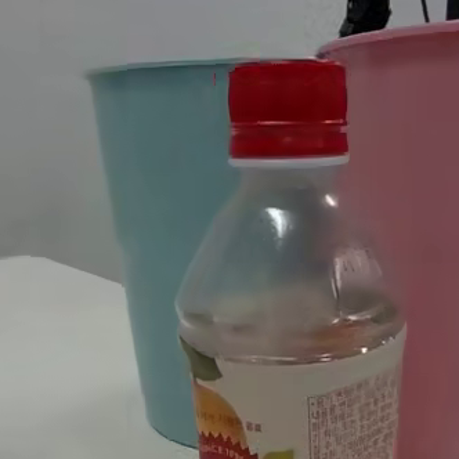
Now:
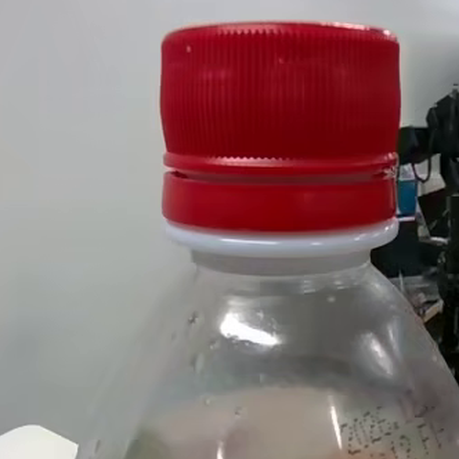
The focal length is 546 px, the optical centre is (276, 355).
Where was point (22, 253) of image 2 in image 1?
[54, 120]
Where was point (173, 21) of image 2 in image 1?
out of view
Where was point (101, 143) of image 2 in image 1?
[151, 16]
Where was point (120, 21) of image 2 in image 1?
out of view
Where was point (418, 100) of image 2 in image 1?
out of view
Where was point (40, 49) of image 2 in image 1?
out of view
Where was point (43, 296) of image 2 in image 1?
[72, 173]
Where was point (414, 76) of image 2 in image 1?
out of view
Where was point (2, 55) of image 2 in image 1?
out of view
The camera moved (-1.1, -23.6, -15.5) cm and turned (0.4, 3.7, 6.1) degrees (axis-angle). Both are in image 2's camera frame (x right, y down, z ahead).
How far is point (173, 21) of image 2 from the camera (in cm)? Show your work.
In image 1: out of view, so can't triangulate
Estimated depth ≈ 169.4 cm
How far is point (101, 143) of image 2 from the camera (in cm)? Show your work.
In image 1: (151, 16)
Lens distortion: too large to triangulate
Estimated depth ≈ 158.2 cm
